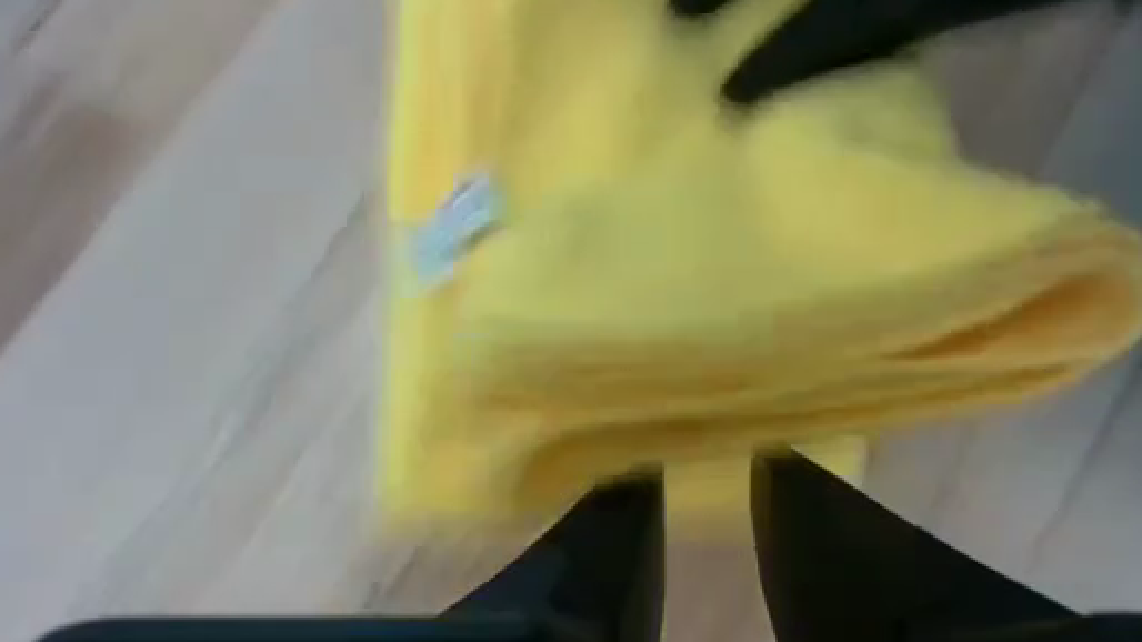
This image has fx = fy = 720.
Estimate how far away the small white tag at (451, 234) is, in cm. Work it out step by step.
Real size ~ 2.1 cm
Edges: (416, 269), (495, 191)
Apparent size = sqrt((495 - 416)**2 + (269 - 191)**2) = 111 px
Distance from the camera = focal length * real size / apparent size = 720 * 2.1 / 111 = 13.6 cm
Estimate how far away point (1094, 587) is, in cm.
16.4
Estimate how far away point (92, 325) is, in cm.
15.3
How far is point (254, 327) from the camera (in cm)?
15.6
